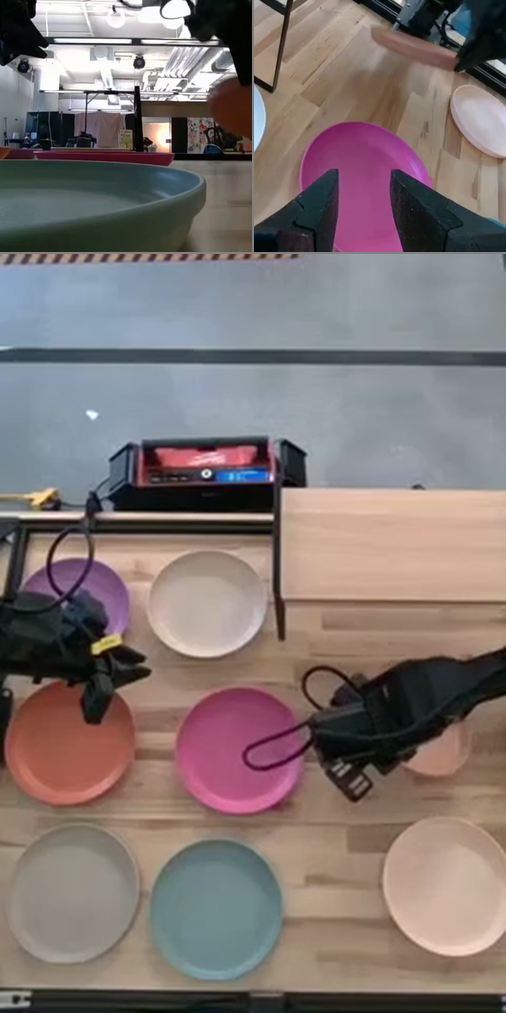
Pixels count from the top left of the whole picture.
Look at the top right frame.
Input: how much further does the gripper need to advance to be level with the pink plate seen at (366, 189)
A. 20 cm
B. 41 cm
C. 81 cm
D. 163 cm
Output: A
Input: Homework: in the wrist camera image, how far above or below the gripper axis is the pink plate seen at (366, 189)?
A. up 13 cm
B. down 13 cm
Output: B
